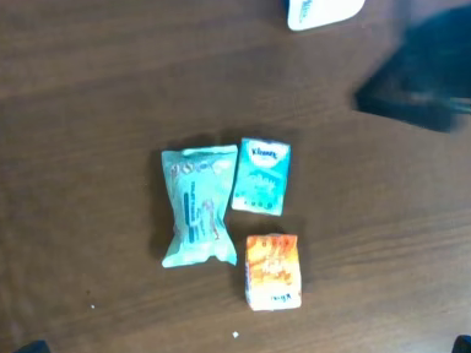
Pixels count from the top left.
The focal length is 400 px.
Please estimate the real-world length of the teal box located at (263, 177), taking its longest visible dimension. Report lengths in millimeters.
76 millimeters

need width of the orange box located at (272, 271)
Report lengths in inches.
2.2 inches

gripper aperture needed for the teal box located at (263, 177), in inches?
2.1 inches

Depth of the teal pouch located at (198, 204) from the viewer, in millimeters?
389 millimeters

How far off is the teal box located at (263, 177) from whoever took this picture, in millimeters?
409 millimeters

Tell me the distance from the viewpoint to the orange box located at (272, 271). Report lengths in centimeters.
40.3 centimeters

